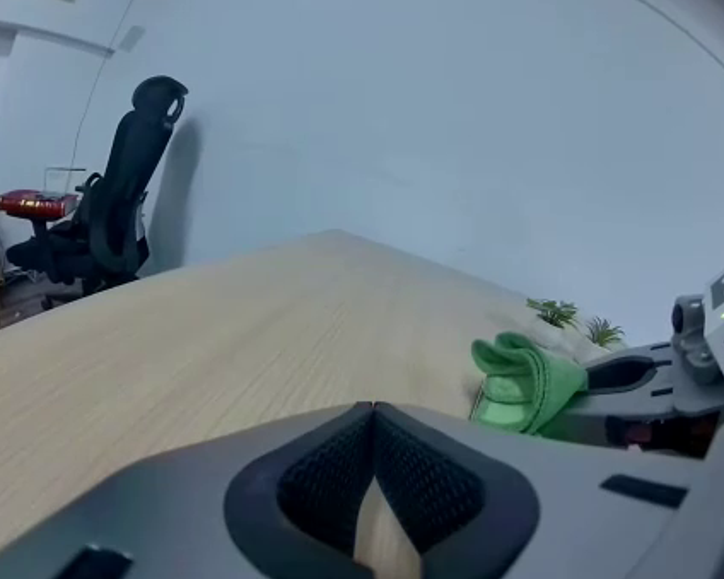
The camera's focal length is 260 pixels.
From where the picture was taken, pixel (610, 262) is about 27.9 inches away.
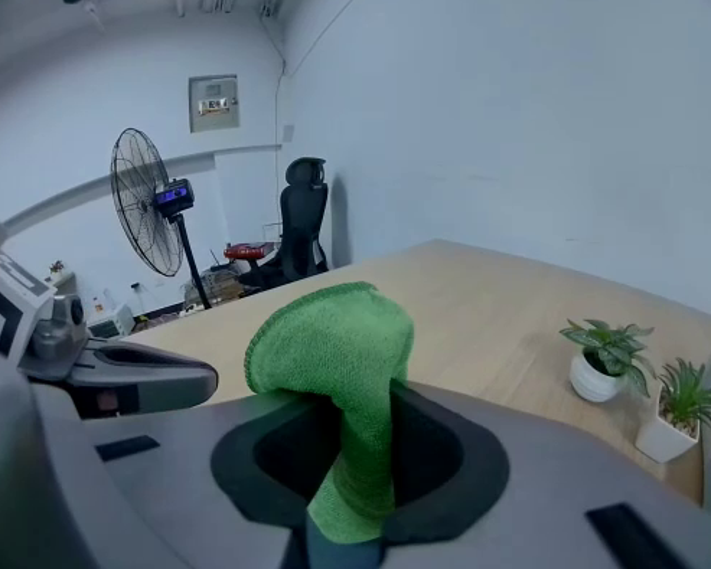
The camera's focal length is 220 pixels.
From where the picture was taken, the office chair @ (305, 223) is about 53.0 inches away.
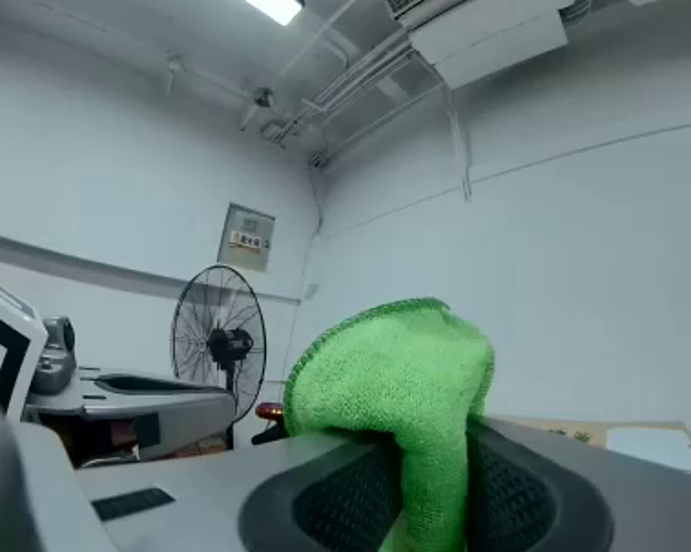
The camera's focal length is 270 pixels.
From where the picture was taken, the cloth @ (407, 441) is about 3.1 inches away.
